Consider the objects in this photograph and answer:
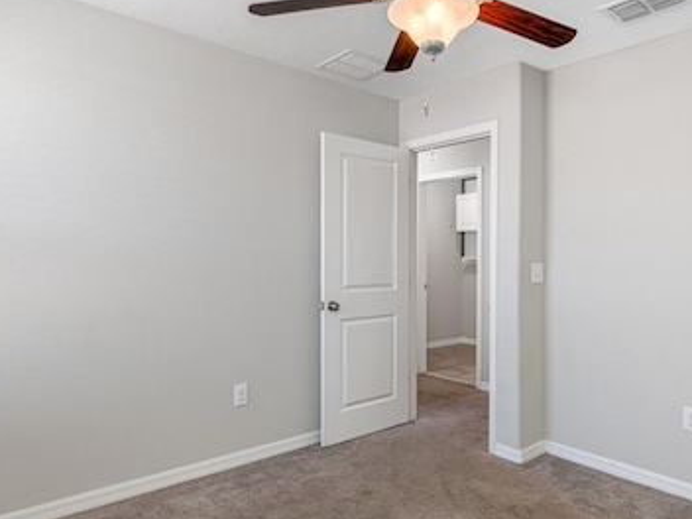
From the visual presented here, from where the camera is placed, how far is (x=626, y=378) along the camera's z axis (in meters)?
2.98

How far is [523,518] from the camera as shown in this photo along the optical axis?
254cm

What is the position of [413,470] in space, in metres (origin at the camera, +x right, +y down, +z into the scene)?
(0.41, 1.24, 3.13)

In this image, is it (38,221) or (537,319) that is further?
(537,319)

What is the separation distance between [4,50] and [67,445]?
186 cm

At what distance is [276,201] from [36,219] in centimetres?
131

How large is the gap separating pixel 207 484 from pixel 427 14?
262cm

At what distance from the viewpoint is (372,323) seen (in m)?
3.81

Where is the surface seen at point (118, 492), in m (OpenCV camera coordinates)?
(-1.15, 1.20, 2.86)

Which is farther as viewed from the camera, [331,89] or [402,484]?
[331,89]

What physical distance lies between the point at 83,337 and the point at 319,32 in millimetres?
1989

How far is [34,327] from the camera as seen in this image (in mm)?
2629

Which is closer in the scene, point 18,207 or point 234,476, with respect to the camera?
point 18,207

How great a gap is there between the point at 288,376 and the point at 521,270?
163cm

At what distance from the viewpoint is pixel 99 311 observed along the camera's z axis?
2.81 meters

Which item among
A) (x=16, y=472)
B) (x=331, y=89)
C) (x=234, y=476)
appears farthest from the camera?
(x=331, y=89)

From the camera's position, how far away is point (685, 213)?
2748mm

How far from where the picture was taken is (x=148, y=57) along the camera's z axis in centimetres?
296

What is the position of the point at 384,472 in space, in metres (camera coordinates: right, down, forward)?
(0.24, 1.24, 3.11)

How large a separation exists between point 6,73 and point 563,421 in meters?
3.52

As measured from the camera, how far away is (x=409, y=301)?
403 centimetres

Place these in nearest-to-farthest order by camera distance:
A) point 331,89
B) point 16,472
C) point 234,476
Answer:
1. point 16,472
2. point 234,476
3. point 331,89

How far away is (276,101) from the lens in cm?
344
